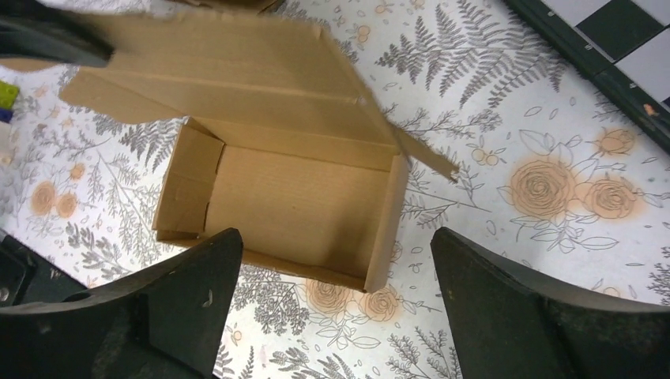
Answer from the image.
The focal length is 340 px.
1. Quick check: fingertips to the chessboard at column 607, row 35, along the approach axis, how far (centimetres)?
14.2 cm
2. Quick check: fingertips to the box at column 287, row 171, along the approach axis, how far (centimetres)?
12.4 cm
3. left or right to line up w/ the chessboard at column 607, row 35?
right
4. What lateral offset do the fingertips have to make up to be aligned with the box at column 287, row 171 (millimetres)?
44 mm left
